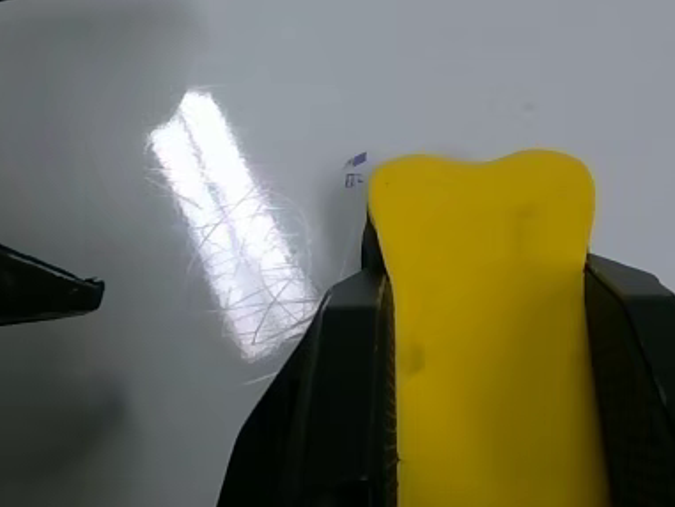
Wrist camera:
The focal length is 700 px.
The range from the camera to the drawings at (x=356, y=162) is 123 mm.
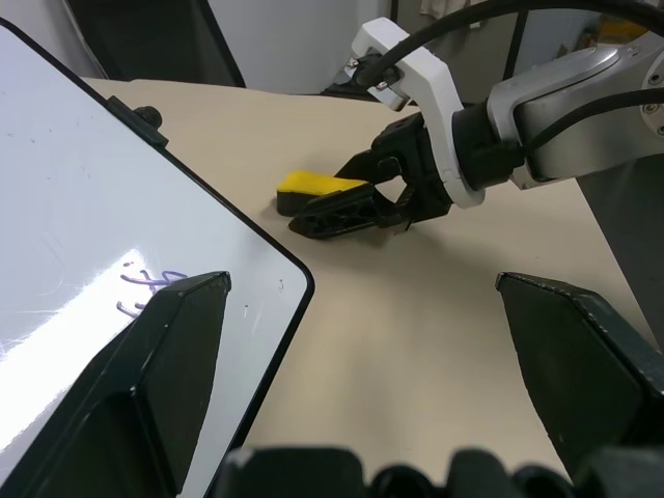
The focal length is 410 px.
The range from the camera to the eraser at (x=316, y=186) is 297 mm.
